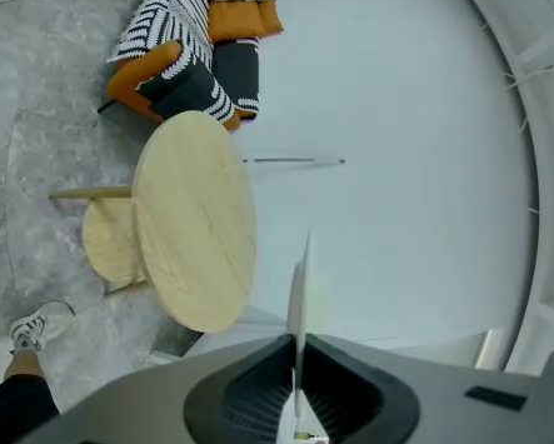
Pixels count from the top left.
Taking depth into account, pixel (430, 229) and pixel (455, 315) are 66.3cm apart.
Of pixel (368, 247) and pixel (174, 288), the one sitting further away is pixel (368, 247).
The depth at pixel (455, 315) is 84.5cm.
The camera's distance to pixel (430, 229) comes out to 89.7cm.
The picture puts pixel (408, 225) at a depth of 93.0cm.
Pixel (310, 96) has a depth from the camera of 103.3cm.
